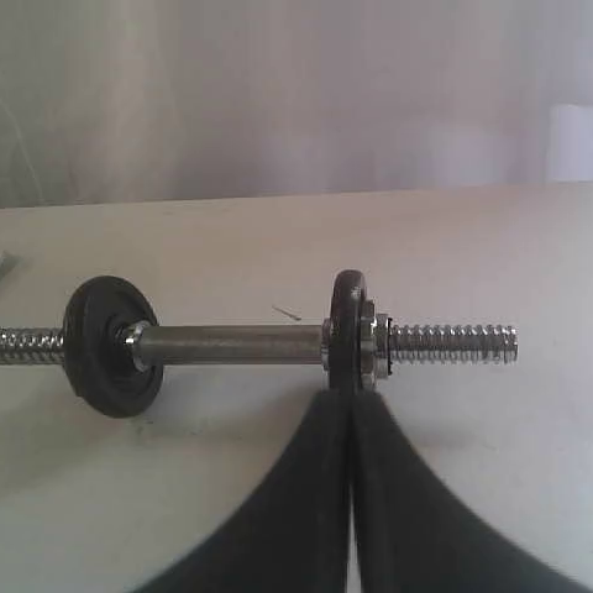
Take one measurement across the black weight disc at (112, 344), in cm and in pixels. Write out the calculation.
Real size: about 9.1 cm
Edges: (110, 276), (115, 416)
Apparent size = sqrt((115 - 110)^2 + (416 - 276)^2) = 140 px
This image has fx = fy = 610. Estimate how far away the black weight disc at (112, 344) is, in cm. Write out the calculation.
Depth = focal length * real size / apparent size = 610 * 9.1 / 140 = 39.6 cm
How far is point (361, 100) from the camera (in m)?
0.689
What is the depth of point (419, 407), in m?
0.409
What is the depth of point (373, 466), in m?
0.081
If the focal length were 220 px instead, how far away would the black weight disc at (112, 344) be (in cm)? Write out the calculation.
Depth = focal length * real size / apparent size = 220 * 9.1 / 140 = 14.3 cm
